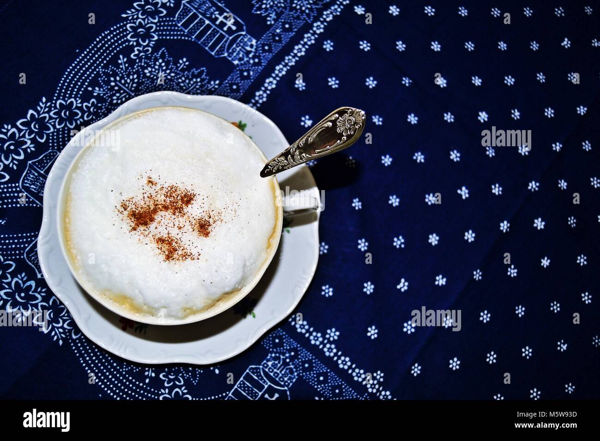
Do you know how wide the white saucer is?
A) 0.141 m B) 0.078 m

A)

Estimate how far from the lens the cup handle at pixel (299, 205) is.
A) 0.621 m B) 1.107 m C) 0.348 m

C)

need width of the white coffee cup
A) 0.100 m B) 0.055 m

A)

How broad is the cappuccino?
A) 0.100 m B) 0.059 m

A)

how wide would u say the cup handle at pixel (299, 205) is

0.010 m.

